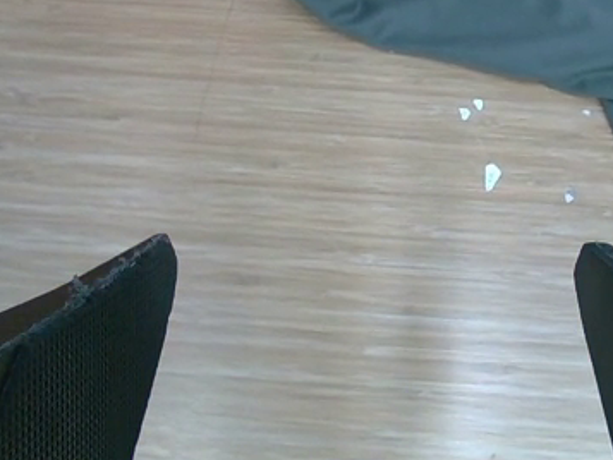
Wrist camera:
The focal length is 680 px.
[request] Check the photo: how much farther is point (21,260) than point (133,426)?
1. 0.277 m
2. 0.589 m
3. 0.130 m
[reply] 1.
[request] Check the photo: how much farther is point (418,7) than point (35,407)?
1. 0.302 m
2. 0.144 m
[reply] 1.
[request] From where this photo was taken, how far away is point (601,14)?
1. 0.589 m
2. 0.387 m
3. 0.897 m
4. 0.254 m
[reply] 2.
[request] Estimate the camera's range to point (163,43).
1. 0.200 m
2. 0.420 m
3. 0.290 m
4. 0.138 m
[reply] 2.
[request] How far apart, point to point, are point (418,7) and point (133,426)?
1. 0.332 m
2. 0.627 m
3. 0.176 m
[reply] 1.
[request] Say the depth of point (6,194).
1. 0.417 m
2. 0.068 m
3. 0.125 m
4. 0.228 m
[reply] 1.
